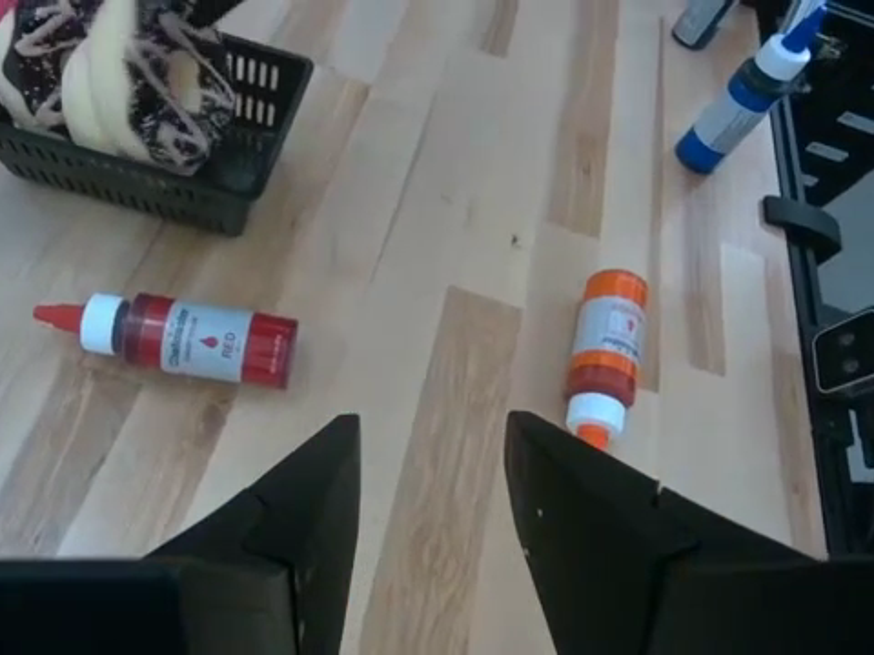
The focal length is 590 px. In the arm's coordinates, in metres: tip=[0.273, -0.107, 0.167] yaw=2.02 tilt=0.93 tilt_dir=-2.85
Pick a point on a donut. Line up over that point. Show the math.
Donut: pixel (128, 82)
Spot straight below the gripper: (327, 591)
Error right in the picture ≈ -0.116 m
Error up in the picture ≈ 0.213 m
Picture right, in the arm's axes = (cos(yaw), sin(yaw)) = (cos(2.02), sin(2.02)) = (-0.434, 0.901)
Picture up, in the arm's axes = (-sin(yaw), cos(yaw)) = (-0.901, -0.434)
Move = error right × picture right + error up × picture up = -0.116 × (-0.434, 0.901) + 0.213 × (-0.901, -0.434) = (-0.142, -0.197) m
New position = tip + move = (0.273, -0.107) + (-0.142, -0.197) = (0.131, -0.304) m
Length of the move = √((-0.142)² + (-0.197)²) = 0.243 m
Lined up before the move (within 0.02 m)? 0.243 ≥ 0.02, so no
